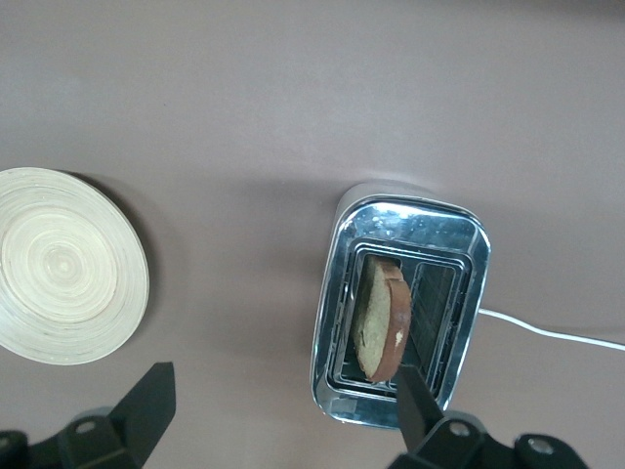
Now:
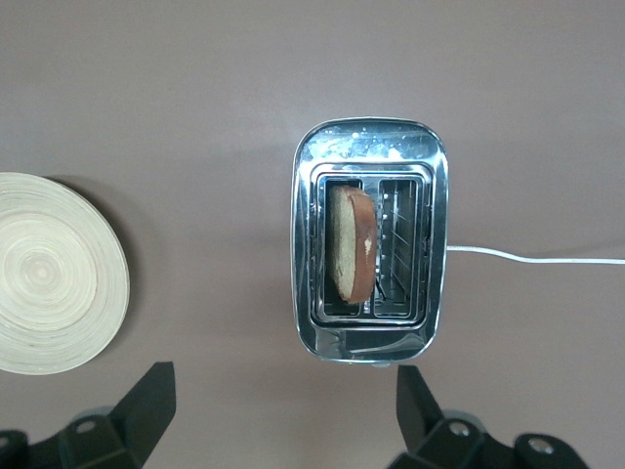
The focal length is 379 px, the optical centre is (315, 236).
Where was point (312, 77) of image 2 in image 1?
[361, 118]
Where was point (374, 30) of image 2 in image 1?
[433, 81]
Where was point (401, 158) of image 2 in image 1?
[445, 246]
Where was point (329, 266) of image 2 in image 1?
[353, 328]
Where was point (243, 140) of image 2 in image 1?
[281, 169]
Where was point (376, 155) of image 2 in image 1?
[420, 239]
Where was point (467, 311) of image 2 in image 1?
[473, 369]
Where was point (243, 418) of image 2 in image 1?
[239, 431]
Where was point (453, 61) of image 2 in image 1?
[508, 124]
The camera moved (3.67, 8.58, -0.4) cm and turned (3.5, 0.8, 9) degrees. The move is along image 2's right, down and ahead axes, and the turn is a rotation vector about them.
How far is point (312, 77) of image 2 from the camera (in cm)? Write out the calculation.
Match in image 1: (361, 118)
Lens distortion: small
Without the rotation = (361, 118) rotated by (-3.5, -0.8, -9) degrees = (338, 138)
Disparity in y = 138 - 77 = 61 px
Pixels from centre = 138 - 236 = -98 px
Depth = (focal length * move down - pixels from centre * move ahead) / disparity = (379 * 8.58 - (-98) * (-0.4)) / 61 = (3251.82 - 39.2) / 61 = 3212.62 / 61 = 52.7 cm
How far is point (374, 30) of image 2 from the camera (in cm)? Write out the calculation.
Match in image 1: (433, 81)
Lens distortion: small
Without the rotation = (433, 81) rotated by (-3.5, -0.8, -9) degrees = (401, 92)
Disparity in y = 92 - 30 = 62 px
Pixels from centre = 92 - 236 = -144 px
Depth = (focal length * move down - pixels from centre * move ahead) / disparity = (379 * 8.58 - (-144) * (-0.4)) / 62 = (3251.82 - 57.6) / 62 = 3194.22 / 62 = 51.5 cm
